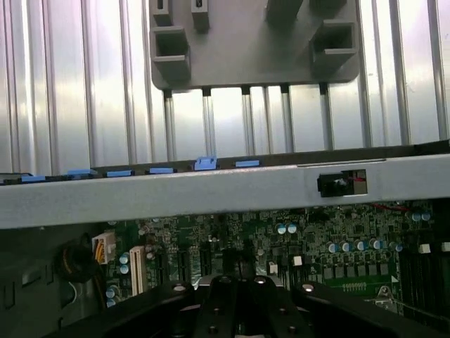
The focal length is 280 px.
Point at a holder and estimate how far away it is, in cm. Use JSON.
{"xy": [254, 43], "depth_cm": 27.8}
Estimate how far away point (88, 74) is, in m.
0.28
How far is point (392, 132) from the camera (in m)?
0.28
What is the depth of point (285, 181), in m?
0.11
